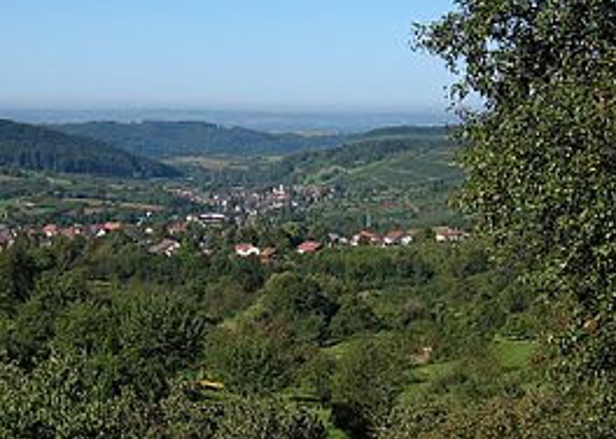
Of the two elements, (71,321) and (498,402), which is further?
(71,321)

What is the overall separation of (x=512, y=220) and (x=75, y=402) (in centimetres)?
1556

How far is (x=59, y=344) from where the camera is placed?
60399 mm

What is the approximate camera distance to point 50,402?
2233cm

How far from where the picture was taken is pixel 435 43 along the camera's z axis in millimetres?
12355

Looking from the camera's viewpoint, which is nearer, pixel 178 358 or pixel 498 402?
pixel 498 402

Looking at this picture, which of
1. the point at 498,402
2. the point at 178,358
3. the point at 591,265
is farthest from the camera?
the point at 178,358

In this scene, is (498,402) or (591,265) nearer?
(591,265)

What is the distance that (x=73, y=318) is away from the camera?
69556mm

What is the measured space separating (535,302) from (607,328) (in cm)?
232

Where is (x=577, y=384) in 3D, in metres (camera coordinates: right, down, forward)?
(3.53, 2.16, 12.00)

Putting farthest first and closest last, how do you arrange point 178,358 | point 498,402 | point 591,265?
point 178,358, point 498,402, point 591,265

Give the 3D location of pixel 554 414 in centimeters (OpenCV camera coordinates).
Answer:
(995, 791, 3698)

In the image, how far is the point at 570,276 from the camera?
34.8ft

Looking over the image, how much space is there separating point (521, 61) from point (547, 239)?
8.17ft

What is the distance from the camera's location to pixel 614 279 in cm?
1001

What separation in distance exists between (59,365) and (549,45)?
1625 centimetres

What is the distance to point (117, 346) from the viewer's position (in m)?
64.0

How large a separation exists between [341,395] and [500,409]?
2928 centimetres

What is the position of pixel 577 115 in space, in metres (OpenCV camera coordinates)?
(2.89, -1.11, 9.92)

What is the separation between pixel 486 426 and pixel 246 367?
3473 centimetres

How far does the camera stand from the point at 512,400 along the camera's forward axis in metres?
40.4

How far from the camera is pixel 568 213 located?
998cm
